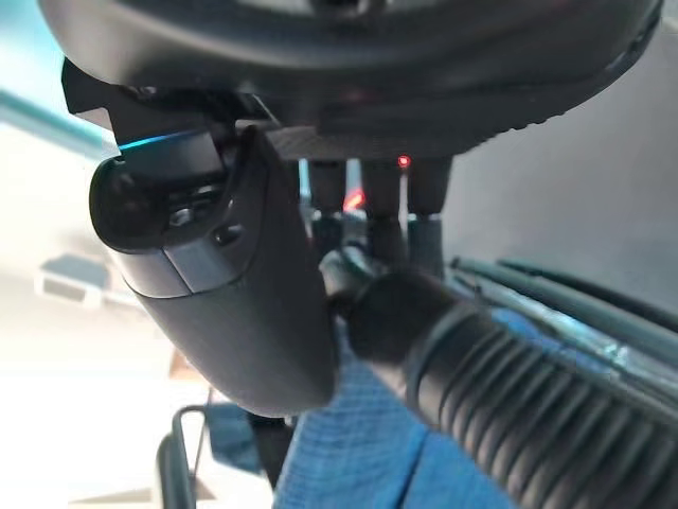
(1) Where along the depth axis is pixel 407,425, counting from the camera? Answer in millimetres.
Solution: Around 140 mm
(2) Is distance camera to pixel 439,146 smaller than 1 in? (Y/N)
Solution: N
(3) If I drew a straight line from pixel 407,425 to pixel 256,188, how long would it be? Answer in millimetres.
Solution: Around 125 mm
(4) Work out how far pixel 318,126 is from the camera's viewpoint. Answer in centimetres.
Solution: Around 6.4 cm
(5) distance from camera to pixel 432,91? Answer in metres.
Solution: Around 0.053 m
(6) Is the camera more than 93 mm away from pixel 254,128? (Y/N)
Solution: N
